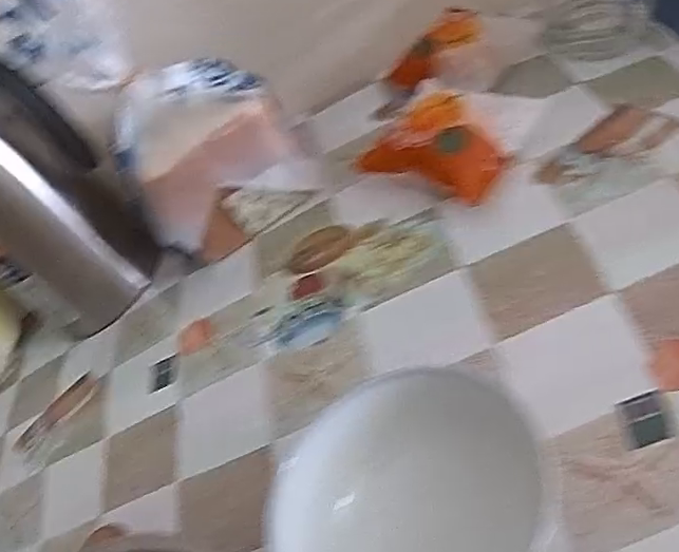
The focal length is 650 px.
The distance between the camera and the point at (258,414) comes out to 37 centimeters.
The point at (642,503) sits 23 centimeters from the camera.
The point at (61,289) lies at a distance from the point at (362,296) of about 26 centimeters.
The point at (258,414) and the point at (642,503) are 22 centimeters apart.
